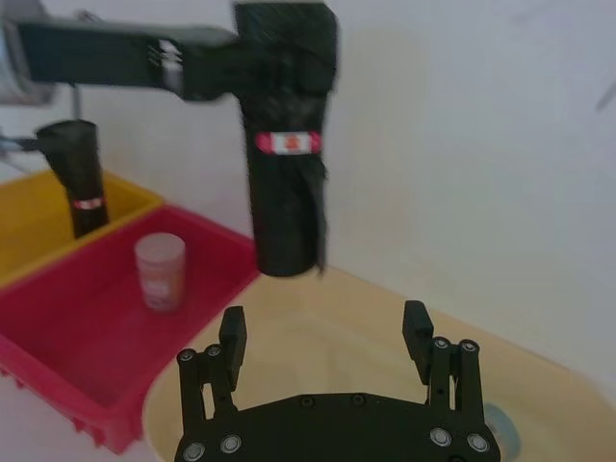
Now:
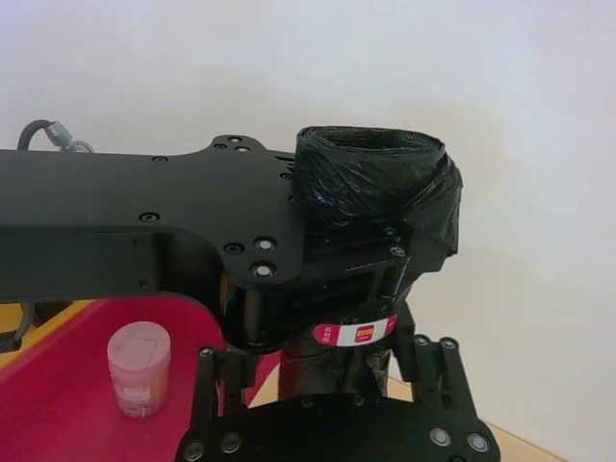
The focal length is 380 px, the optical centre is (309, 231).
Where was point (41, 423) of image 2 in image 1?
[86, 311]
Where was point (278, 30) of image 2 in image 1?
out of view
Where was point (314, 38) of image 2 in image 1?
out of view
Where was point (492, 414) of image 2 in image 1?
[454, 308]
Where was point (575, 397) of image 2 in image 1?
[517, 280]
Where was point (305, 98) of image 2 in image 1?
hidden
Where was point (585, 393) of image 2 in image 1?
[524, 274]
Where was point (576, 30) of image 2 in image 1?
out of view
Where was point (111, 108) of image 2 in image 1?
hidden
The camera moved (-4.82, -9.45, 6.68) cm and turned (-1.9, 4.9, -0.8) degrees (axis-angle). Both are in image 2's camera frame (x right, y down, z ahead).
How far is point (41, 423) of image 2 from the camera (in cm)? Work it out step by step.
Same point in image 1: (86, 311)
Lens distortion: small
Corrected for the turn = (86, 311) rotated by (1.9, -4.9, 0.8) degrees = (40, 299)
Disparity in y = 299 - 423 = -124 px
Pixels from centre = 299 - 231 = 68 px
Depth = (focal length * move down - pixels from centre * move ahead) / disparity = (380 * (-9.45) - 68 * 6.68) / (-124) = (-3591 - 454.24) / (-124) = -4045.24 / (-124) = 32.6 cm
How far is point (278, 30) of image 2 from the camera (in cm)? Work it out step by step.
Same point in image 1: out of view, so can't triangulate
Depth by eye ≈ 24.6 cm
